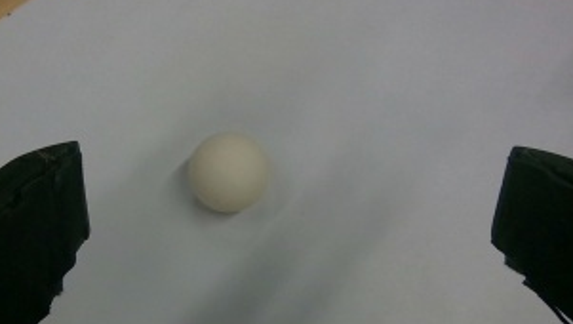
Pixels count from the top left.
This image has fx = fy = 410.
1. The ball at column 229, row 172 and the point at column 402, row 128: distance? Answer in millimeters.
112 millimeters
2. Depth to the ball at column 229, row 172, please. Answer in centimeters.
19.1 centimeters
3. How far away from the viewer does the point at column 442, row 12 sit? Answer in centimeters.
28.6 centimeters
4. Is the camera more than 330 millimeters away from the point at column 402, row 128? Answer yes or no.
No
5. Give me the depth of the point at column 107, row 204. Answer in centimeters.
21.6 centimeters
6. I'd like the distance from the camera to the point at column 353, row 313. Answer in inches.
8.0 inches
